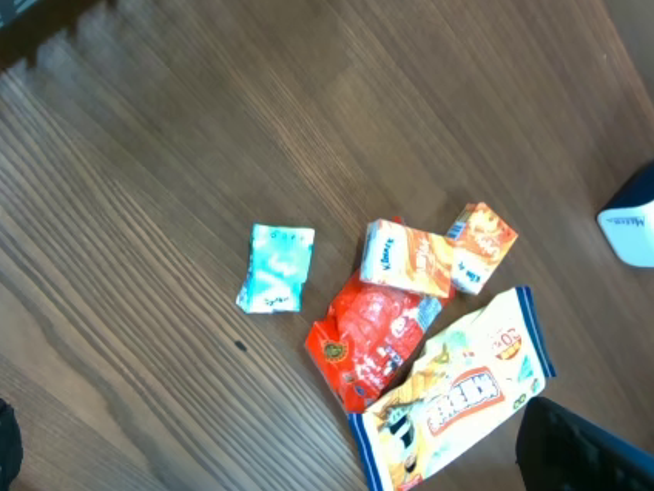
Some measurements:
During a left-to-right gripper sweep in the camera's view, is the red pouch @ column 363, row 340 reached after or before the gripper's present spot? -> after
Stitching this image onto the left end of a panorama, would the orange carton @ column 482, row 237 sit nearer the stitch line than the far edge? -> yes
